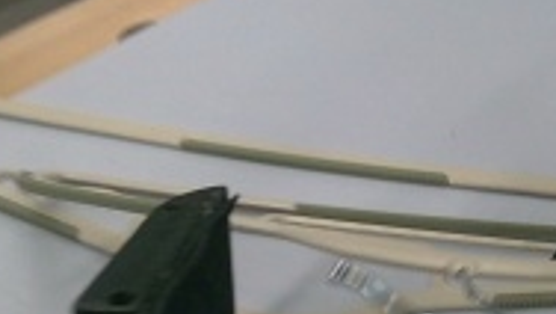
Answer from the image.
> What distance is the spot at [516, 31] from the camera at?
432 mm
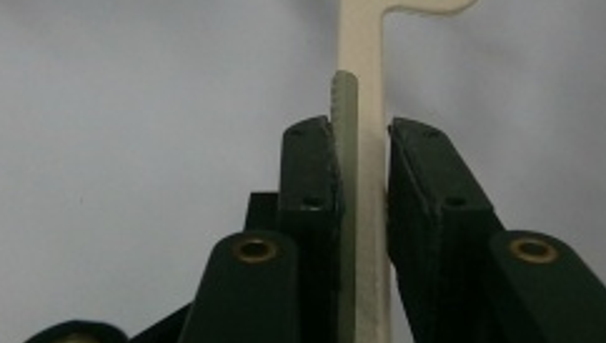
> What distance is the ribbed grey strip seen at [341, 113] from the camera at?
96 mm
